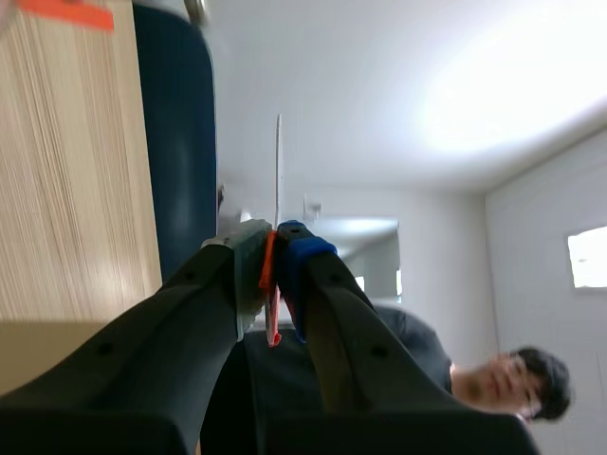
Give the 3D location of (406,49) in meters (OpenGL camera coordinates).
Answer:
(0.368, 0.664, -1.392)

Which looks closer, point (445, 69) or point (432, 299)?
point (445, 69)

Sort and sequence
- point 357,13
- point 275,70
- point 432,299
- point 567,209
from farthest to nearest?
point 432,299
point 567,209
point 275,70
point 357,13

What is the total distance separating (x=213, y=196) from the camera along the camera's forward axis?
61.0cm

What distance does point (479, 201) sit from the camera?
2881mm

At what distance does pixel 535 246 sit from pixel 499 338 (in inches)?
30.02

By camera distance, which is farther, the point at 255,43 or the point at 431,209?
the point at 431,209

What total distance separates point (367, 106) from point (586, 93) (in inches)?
37.11

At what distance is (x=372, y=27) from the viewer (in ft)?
4.23

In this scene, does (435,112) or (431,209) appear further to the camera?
(431,209)

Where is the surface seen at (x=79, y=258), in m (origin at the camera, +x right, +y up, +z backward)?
(-0.200, -0.029, -0.320)

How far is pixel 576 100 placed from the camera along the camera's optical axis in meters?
1.64

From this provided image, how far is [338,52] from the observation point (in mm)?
1425

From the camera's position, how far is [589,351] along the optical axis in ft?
6.25

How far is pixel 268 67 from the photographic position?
153.4cm

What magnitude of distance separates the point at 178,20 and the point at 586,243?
2.21m

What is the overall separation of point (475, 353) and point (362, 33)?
2322 millimetres

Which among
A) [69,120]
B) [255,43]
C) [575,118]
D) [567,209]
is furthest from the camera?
[567,209]

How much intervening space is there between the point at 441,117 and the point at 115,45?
173.3 centimetres

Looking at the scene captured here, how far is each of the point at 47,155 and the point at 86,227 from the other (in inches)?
3.17

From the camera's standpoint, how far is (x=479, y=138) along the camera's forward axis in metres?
2.04

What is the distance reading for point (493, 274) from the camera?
2.74 meters

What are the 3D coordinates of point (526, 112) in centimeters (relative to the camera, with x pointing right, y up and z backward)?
(103.9, 53.9, -175.0)
